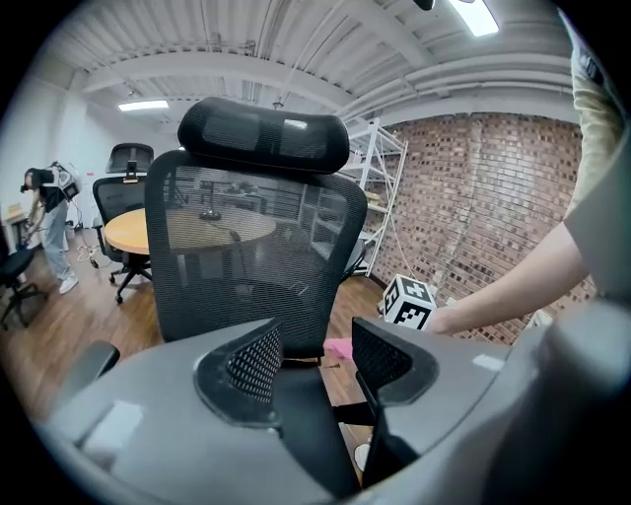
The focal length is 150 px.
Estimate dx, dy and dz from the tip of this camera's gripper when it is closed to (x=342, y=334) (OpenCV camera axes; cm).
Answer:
(19.4, 63.7, 96.0)

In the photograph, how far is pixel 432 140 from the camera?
123.4 centimetres

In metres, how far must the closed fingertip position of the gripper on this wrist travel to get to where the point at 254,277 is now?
0.239

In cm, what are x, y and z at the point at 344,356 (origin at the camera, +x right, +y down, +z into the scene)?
(19.0, 75.1, 88.2)

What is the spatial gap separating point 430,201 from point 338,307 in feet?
4.898

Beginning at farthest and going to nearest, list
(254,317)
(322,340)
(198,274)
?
(322,340) > (254,317) > (198,274)

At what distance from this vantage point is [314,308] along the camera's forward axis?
0.352m

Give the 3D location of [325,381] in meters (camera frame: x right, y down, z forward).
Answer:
(0.052, 0.787, 0.700)

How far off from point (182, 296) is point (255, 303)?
0.165 metres

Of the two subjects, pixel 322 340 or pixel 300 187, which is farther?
pixel 322 340

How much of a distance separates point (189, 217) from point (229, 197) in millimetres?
91

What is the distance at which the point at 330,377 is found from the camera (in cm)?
73.0

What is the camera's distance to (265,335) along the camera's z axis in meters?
0.076

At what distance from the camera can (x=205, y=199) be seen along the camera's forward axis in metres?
0.247

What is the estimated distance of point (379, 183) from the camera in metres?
1.981

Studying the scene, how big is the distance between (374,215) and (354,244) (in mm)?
1925

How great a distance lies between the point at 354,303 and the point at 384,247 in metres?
0.893

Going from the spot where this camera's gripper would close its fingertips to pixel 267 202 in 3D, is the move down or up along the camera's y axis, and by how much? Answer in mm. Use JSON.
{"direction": "up", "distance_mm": 147}

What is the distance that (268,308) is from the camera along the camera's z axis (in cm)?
31.8

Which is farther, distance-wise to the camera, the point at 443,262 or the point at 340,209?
the point at 443,262

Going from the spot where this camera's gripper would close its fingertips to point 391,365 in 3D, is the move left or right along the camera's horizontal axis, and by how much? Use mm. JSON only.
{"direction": "right", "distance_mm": 29}

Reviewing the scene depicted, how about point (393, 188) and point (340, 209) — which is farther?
point (393, 188)

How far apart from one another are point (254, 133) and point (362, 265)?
2045 mm

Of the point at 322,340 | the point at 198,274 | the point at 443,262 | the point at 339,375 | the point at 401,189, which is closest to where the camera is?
the point at 198,274

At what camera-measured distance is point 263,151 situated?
0.835 feet

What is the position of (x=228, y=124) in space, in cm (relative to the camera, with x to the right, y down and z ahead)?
(-17.4, -24.3, 21.5)

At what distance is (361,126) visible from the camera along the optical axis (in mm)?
2319
